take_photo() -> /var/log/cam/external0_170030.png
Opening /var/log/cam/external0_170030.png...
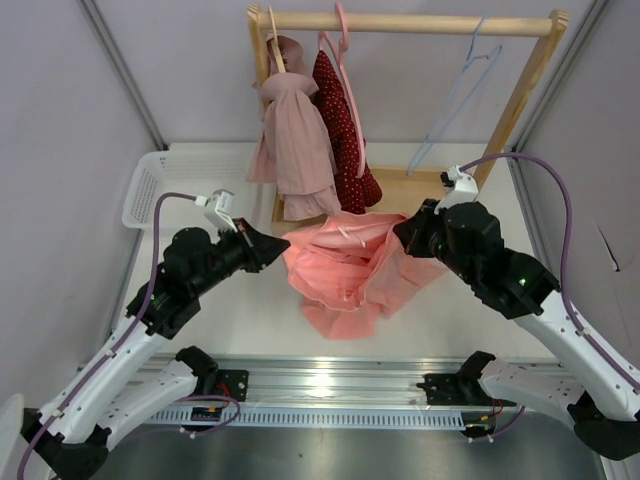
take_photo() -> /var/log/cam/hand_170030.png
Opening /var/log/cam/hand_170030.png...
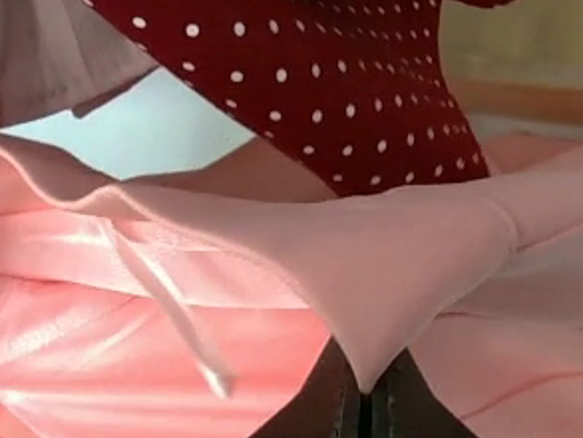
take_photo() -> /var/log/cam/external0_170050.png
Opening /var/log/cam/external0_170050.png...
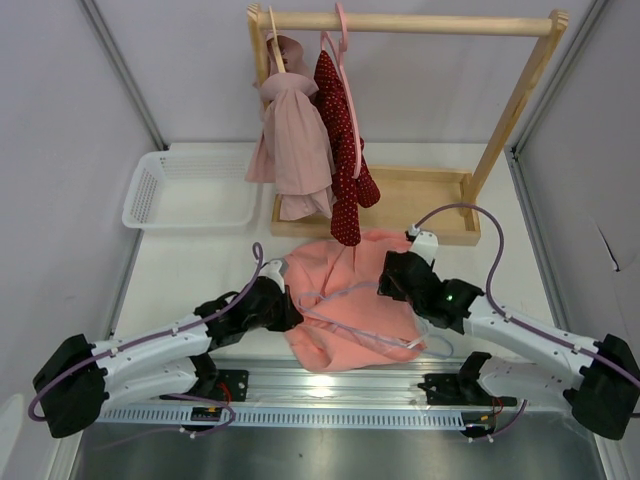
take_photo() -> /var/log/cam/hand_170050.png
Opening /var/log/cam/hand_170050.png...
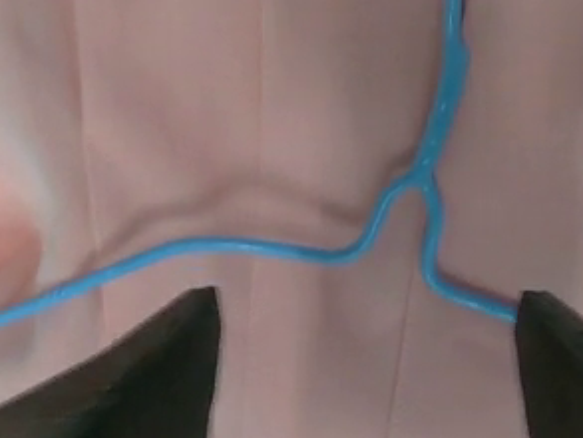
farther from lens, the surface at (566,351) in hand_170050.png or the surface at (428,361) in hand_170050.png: surface at (428,361) in hand_170050.png
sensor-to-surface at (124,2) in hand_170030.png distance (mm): 219
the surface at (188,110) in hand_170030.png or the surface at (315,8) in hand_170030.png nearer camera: surface at (315,8) in hand_170030.png
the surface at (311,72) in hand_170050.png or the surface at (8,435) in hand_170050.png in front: surface at (8,435) in hand_170050.png
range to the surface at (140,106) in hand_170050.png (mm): 230
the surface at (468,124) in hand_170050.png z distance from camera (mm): 207
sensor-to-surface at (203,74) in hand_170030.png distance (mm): 229
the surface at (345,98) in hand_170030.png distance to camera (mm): 257
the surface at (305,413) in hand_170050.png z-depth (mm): 222
